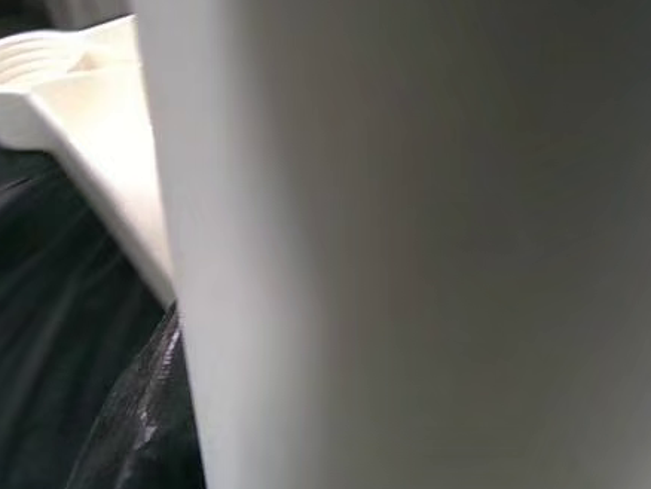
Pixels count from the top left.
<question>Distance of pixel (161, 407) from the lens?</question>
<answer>6.7 centimetres</answer>
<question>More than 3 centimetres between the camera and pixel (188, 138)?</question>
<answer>yes</answer>
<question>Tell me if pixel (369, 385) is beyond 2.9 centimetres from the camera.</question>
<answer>yes</answer>
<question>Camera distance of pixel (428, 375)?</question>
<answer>6.1 centimetres</answer>
